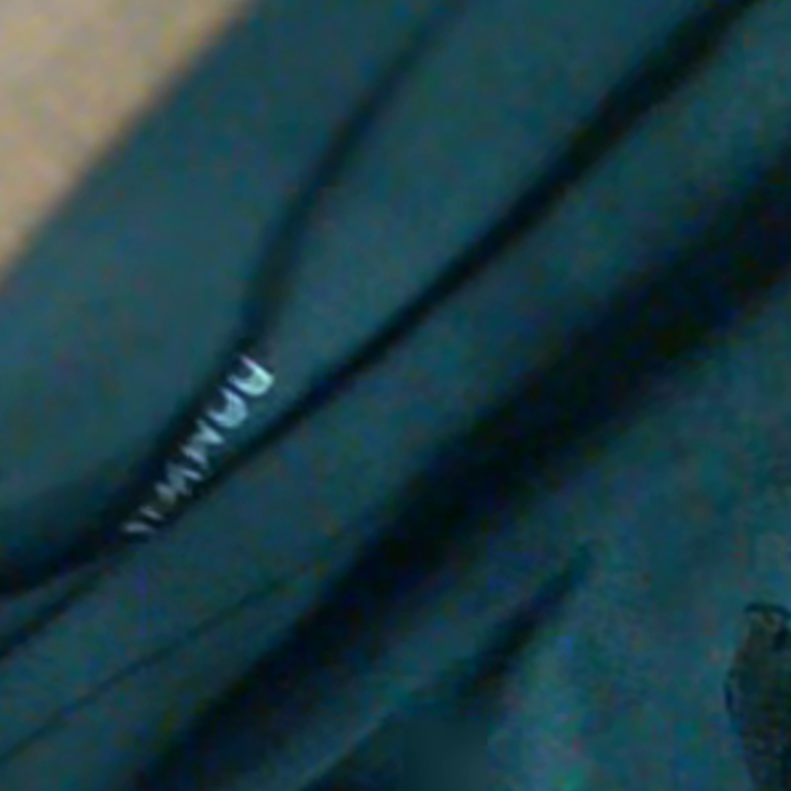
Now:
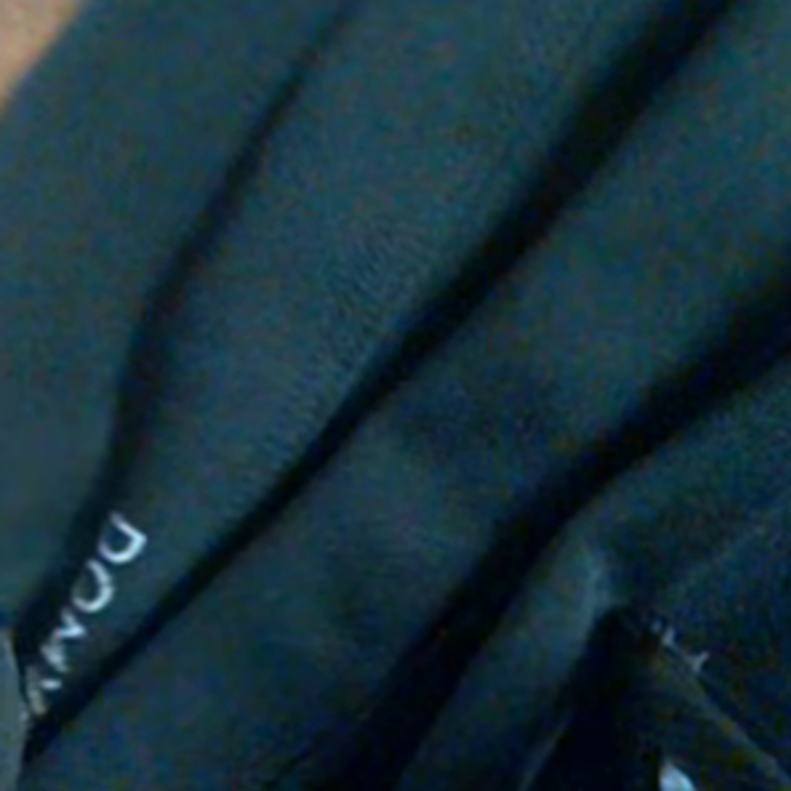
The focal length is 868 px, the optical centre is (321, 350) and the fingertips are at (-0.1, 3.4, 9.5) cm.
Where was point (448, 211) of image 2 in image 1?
[502, 170]
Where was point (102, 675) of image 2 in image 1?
[226, 469]
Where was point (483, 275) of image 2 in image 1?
[521, 216]
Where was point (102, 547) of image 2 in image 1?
[235, 381]
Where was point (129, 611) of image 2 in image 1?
[256, 424]
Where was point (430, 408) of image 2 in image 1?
[473, 308]
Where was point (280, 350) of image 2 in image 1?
[374, 262]
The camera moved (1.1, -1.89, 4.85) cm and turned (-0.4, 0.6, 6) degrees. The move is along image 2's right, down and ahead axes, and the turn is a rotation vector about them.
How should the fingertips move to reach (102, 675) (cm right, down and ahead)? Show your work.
Same point in image 1: (226, 469)
Lens distortion: small
Corrected for the turn = (226, 469) rotated by (0.4, -0.6, -6) degrees = (230, 473)
Parallax in y = 473 - 675 = -202 px
Pixels from centre = 473 - 350 = 123 px
Depth = (focal length × move down - pixels from centre × move ahead) / parallax = (868 × (-1.89) - 123 × 4.85) / (-202) = (-1640.52 - 596.55) / (-202) = -2237.07 / (-202) = 11.1 cm
Right of the camera = (x - centre x) × depth / focal length = (102 - 321) × 11.1 / 868 = -2.8 cm
Down from the camera = (y - centre y) × depth / focal length = (675 - 350) × 11.1 / 868 = 4.2 cm
From the fingertips = (right, down, depth) - fingertips = (-2.8, 4.2, 11.1) - (-0.1, 3.4, 9.5) = (-2.7, 0.8, 1.6) cm
Would the fingertips close on that exact spot? maybe
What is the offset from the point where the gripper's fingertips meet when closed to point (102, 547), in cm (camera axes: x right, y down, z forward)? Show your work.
Same point in image 1: (235, 381)
Lens distortion: small
Corrected for the turn = (235, 381) rotated by (0.4, -0.6, -6) degrees = (229, 384)
Parallax in y = 384 - 547 = -163 px
Pixels from centre = 384 - 350 = 34 px
Depth = (focal length × move down - pixels from centre × move ahead) / parallax = (868 × (-1.89) - 34 × 4.85) / (-163) = (-1640.52 - 164.9) / (-163) = -1805.42 / (-163) = 11.1 cm
Right of the camera = (x - centre x) × depth / focal length = (102 - 321) × 11.1 / 868 = -2.8 cm
Down from the camera = (y - centre y) × depth / focal length = (547 - 350) × 11.1 / 868 = 2.5 cm
From the fingertips = (right, down, depth) - fingertips = (-2.8, 2.5, 11.1) - (-0.1, 3.4, 9.5) = (-2.7, -0.9, 1.6) cm
Would the fingertips close on that exact spot? no
